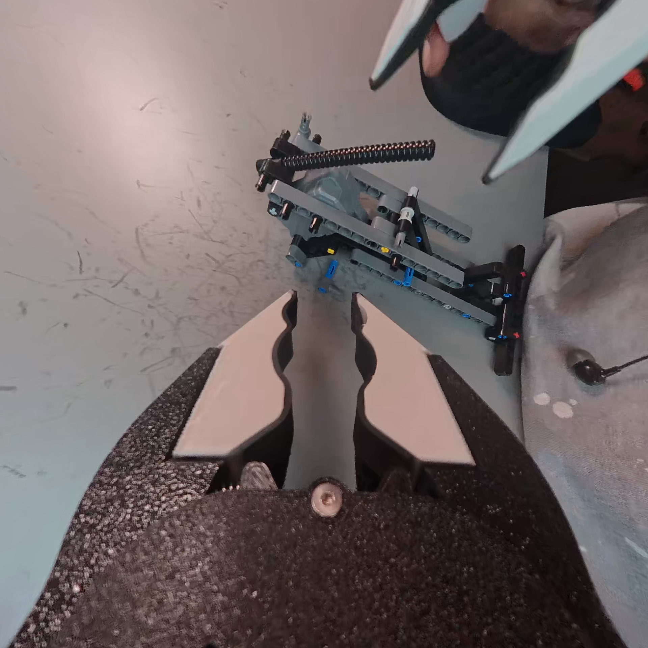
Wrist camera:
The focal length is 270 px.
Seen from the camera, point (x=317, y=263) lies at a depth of 187mm.
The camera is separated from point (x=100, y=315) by 154mm.
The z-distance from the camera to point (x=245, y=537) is 47mm.
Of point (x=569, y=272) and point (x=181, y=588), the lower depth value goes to point (x=181, y=588).
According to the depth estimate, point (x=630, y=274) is 170mm from the camera.
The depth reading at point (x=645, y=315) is 157mm.
